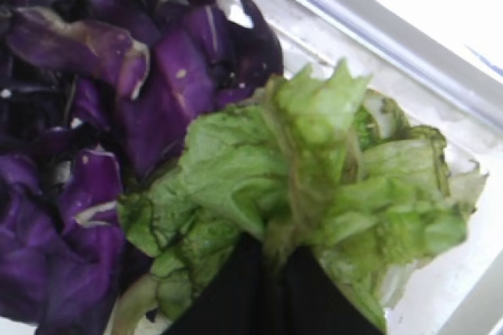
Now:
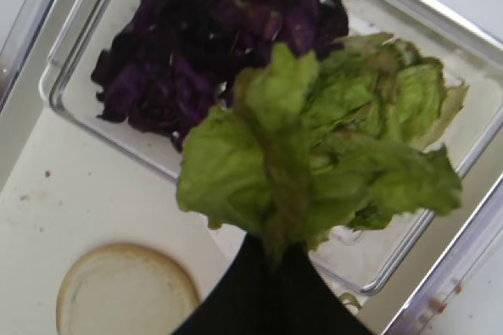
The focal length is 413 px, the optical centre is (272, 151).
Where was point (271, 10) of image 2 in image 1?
[133, 40]
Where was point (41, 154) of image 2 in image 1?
out of view
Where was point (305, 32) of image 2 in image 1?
[197, 82]
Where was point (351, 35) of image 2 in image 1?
[287, 81]
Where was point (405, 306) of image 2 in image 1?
out of view
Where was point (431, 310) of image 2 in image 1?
out of view
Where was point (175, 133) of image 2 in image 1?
out of view
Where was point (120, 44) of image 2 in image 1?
out of view
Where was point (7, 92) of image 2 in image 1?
out of view
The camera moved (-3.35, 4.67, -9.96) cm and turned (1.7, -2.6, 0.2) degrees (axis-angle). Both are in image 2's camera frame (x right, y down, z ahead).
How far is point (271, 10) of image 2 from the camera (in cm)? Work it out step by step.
Same point in image 1: (133, 40)
Lens distortion: small
Without the rotation = (133, 40) rotated by (-1.7, 2.6, -0.2) degrees = (154, 55)
Disparity in x = 154 − 271 = -117 px
Pixels from centre = 154 − 272 = -118 px
Depth = (focal length × move right − pixels from centre × move ahead) / disparity = (413 × (-3.35) − (-118) × (-9.96)) / (-117) = (-1383.55 − 1175.28) / (-117) = -2558.83 / (-117) = 21.9 cm
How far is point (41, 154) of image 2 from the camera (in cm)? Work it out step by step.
Same point in image 1: out of view, so can't triangulate
Depth ≈ 26.2 cm
